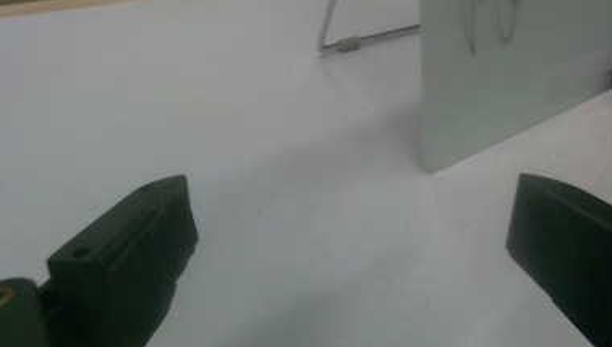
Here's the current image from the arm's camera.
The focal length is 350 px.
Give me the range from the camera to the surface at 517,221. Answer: Looks like 85 millimeters.
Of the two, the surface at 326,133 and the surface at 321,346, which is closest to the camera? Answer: Going with the surface at 321,346.
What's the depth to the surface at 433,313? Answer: It's about 139 millimeters away.
